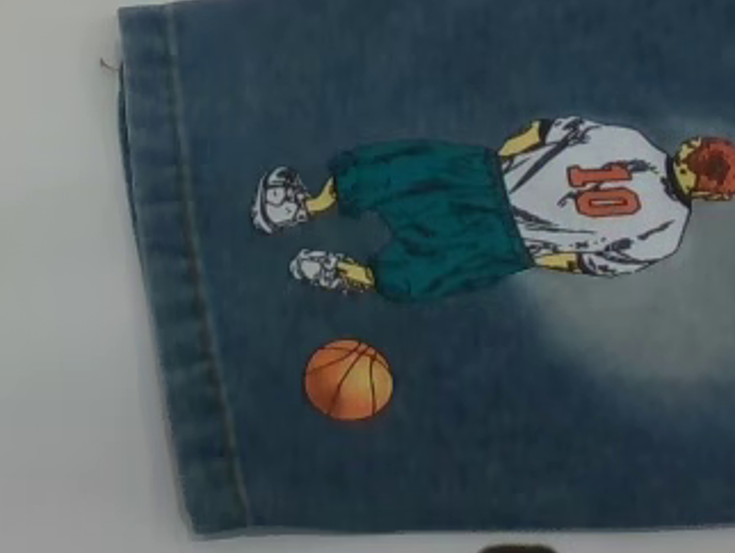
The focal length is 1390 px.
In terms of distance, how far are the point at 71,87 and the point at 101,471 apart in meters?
0.159

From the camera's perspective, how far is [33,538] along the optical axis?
425 millimetres

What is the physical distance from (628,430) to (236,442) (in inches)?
4.80

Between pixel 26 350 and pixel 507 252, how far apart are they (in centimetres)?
16.5

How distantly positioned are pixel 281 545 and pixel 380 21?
0.686ft

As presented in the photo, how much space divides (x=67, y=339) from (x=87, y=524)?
6.8 cm

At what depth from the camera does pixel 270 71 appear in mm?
519

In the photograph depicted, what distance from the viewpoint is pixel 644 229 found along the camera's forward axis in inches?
18.83

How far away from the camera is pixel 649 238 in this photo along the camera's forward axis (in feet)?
1.564

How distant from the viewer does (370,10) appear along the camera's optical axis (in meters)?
0.532

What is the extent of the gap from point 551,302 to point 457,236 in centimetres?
3.9

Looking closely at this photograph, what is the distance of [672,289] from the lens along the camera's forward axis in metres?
0.465

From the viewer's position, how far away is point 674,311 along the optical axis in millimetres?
461

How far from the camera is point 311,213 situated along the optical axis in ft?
1.588

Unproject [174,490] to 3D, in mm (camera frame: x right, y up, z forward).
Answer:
(-60, -67, 432)

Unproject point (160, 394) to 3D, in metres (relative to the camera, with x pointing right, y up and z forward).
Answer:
(-0.067, -0.038, 0.451)

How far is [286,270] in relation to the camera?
1.551 ft

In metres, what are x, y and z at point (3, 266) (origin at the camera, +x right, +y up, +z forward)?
(-0.126, 0.004, 0.479)
